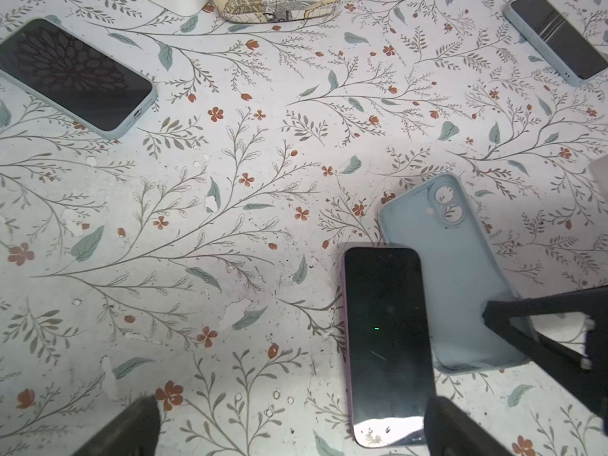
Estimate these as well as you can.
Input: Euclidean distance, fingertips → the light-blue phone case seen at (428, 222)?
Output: My estimate: 21.4 cm.
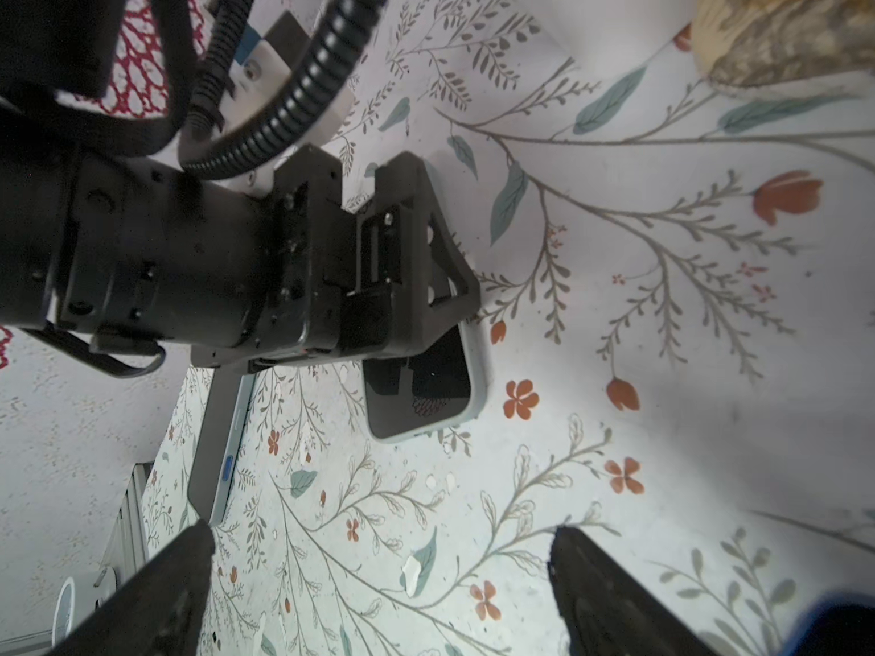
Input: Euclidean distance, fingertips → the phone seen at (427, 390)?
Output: My estimate: 10.5 cm.
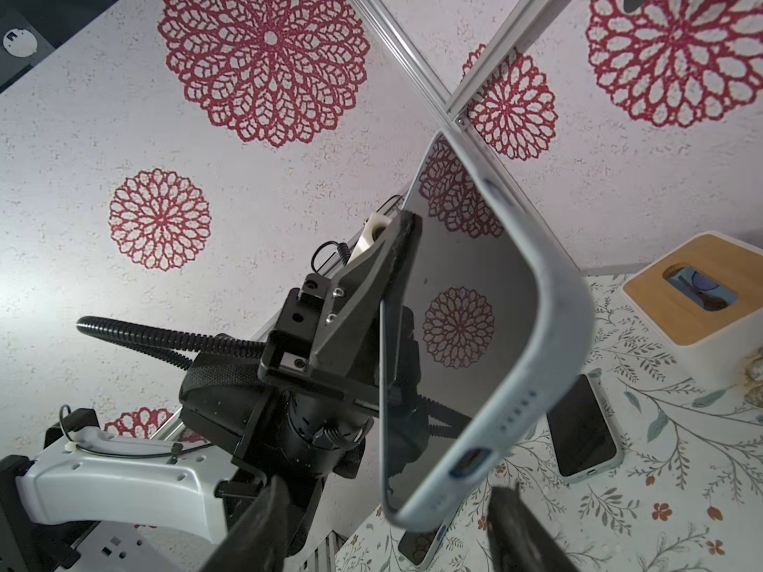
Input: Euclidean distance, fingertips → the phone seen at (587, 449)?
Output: My estimate: 41.6 cm.
